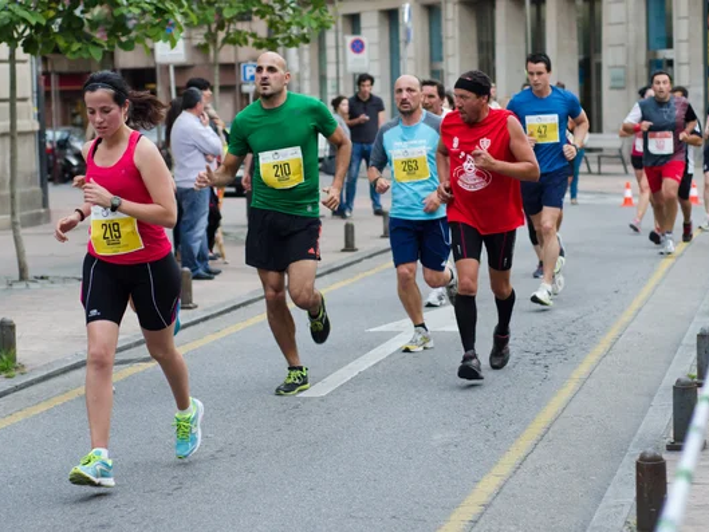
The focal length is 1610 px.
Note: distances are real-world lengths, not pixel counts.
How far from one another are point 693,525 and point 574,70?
37.6 metres

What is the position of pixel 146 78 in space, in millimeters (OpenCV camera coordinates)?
(-7947, -7178, 61430)

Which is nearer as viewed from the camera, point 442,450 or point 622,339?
point 442,450

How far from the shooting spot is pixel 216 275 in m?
16.0

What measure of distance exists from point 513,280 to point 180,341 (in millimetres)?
4214

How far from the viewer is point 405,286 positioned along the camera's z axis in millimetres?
10601

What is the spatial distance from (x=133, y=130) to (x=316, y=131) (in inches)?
81.5

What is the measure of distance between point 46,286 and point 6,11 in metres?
2.66

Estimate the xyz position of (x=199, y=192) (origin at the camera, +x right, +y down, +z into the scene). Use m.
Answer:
(-1.47, -0.70, 15.19)

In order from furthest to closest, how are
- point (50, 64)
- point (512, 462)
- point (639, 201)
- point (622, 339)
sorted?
point (50, 64), point (639, 201), point (622, 339), point (512, 462)

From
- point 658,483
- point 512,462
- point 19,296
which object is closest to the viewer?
point 658,483

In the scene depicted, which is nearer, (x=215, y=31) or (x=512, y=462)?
(x=512, y=462)

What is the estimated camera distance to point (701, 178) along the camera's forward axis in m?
32.7

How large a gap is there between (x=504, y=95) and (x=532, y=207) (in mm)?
31542

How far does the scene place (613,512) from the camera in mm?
6274

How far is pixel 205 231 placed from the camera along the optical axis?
51.0ft

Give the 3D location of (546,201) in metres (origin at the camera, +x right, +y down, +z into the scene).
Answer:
(1.60, -0.54, 13.40)

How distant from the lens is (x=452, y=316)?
41.0 ft

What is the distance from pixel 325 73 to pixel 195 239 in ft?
131

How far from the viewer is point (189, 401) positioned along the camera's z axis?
7565mm

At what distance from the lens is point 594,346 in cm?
1095

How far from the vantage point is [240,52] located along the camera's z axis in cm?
5864
